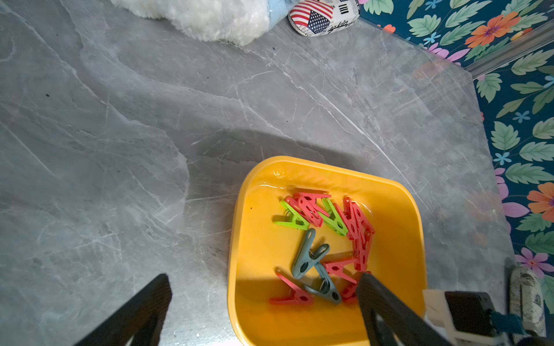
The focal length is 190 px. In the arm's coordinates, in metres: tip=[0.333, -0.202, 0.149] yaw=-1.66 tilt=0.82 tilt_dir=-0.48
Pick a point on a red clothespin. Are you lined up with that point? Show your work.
Red clothespin: pixel (299, 298)
Where the gripper would land if it went straight down: (235, 263)
Gap right in the picture ≈ 0.091 m
Gap up in the picture ≈ -0.047 m
Picture right, in the arm's axes = (cos(yaw), sin(yaw)) = (cos(-1.66), sin(-1.66)) = (-0.089, -0.996)
Picture up, in the arm's axes = (-sin(yaw), cos(yaw)) = (0.996, -0.089)
Move = gap right · picture right + gap up · picture up = 0.091 · (-0.089, -0.996) + (-0.047) · (0.996, -0.089) = (-0.055, -0.086) m
New position = tip + move = (0.333, -0.202) + (-0.055, -0.086) = (0.278, -0.288) m
Length of the move = √((-0.055)² + (-0.086)²) = 0.102 m
Lined up (within 0.02 m)? 0.102 ≥ 0.02, so no
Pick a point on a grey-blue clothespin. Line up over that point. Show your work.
Grey-blue clothespin: pixel (306, 258)
Where the gripper would land if it went straight down: (235, 263)
Gap right in the picture ≈ 0.099 m
Gap up in the picture ≈ -0.006 m (measured in the arm's xy plane; from this camera angle, the point appears above the landing spot)
Picture right, in the arm's axes = (cos(yaw), sin(yaw)) = (cos(-1.66), sin(-1.66)) = (-0.089, -0.996)
Picture up, in the arm's axes = (-sin(yaw), cos(yaw)) = (0.996, -0.089)
Move = gap right · picture right + gap up · picture up = 0.099 · (-0.089, -0.996) + (-0.006) · (0.996, -0.089) = (-0.015, -0.098) m
New position = tip + move = (0.333, -0.202) + (-0.015, -0.098) = (0.318, -0.300) m
Length of the move = √((-0.015)² + (-0.098)²) = 0.099 m
Already lined up (within 0.02 m)? 0.099 ≥ 0.02, so no
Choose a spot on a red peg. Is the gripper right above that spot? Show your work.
Red peg: pixel (312, 197)
Where the gripper would land if it went straight down: (235, 263)
Gap right in the picture ≈ 0.113 m
Gap up in the picture ≈ 0.064 m
Picture right, in the arm's axes = (cos(yaw), sin(yaw)) = (cos(-1.66), sin(-1.66)) = (-0.089, -0.996)
Picture up, in the arm's axes = (-sin(yaw), cos(yaw)) = (0.996, -0.089)
Move = gap right · picture right + gap up · picture up = 0.113 · (-0.089, -0.996) + 0.064 · (0.996, -0.089) = (0.054, -0.118) m
New position = tip + move = (0.333, -0.202) + (0.054, -0.118) = (0.387, -0.320) m
Length of the move = √(0.054² + (-0.118)²) = 0.130 m
Lined up (within 0.02 m)? 0.130 ≥ 0.02, so no
